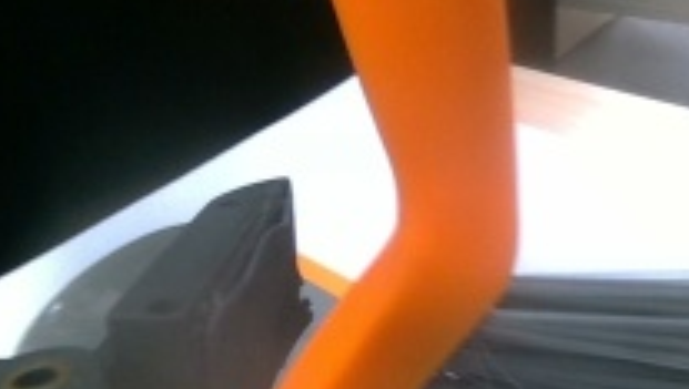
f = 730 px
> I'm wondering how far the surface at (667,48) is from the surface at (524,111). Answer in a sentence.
The distance is about 1.57m.
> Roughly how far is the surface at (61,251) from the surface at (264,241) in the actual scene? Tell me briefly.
Around 0.41m.
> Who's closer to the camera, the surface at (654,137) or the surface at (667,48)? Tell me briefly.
The surface at (654,137), it seems.
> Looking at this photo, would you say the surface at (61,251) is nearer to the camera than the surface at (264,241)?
Nope
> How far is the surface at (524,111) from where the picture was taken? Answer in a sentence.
The surface at (524,111) sits about 0.52m away.
